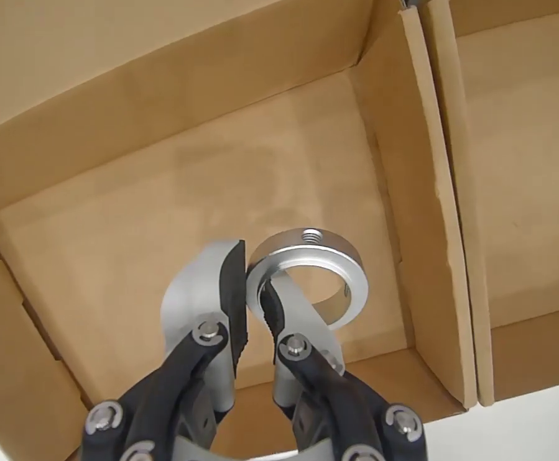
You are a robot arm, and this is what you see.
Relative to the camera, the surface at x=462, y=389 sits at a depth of 164 millimeters.
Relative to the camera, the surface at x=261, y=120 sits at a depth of 197 millimeters.
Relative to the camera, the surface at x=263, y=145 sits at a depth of 200 millimeters.
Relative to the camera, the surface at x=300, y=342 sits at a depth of 85 millimeters.
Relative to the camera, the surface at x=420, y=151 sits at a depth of 150 millimeters.
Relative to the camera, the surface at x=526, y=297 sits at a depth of 224 millimeters.
